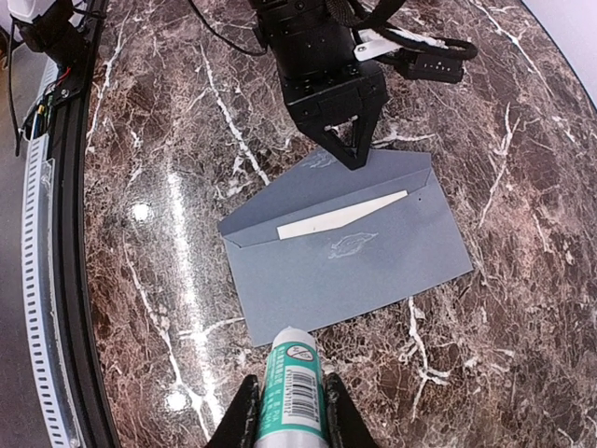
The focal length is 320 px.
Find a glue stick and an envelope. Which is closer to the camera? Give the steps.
Glue stick: at (293, 408), depth ≈ 7.2 cm
Envelope: at (334, 243), depth ≈ 29.0 cm
Comparison: 7.2 < 29.0
Closer: glue stick
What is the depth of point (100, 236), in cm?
32.3
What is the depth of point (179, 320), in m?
0.29
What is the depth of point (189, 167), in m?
0.33
